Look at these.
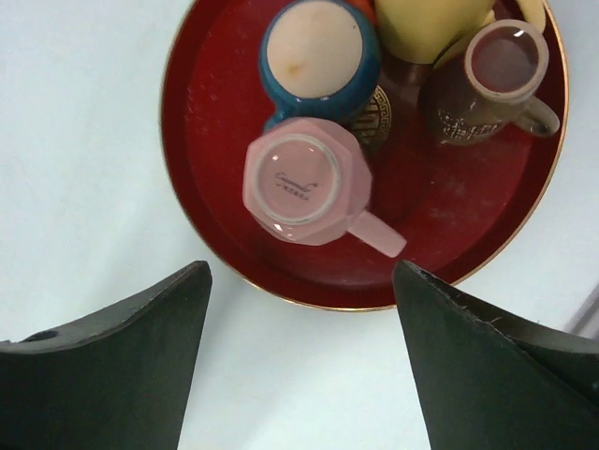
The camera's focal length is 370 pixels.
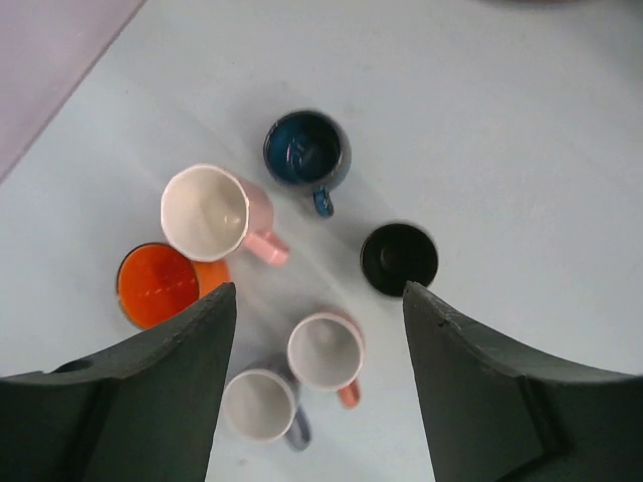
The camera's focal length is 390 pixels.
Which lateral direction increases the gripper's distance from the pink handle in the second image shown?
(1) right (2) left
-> (1)
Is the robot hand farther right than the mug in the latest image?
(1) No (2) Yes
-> (2)
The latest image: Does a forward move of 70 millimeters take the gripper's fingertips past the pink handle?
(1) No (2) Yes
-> (1)
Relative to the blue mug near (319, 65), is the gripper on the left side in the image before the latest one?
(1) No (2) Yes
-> (2)
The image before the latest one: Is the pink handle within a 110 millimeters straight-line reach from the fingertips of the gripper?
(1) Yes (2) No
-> (1)
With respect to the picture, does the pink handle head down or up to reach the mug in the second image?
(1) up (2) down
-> (1)
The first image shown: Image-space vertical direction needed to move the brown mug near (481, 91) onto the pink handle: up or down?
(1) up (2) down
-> (2)
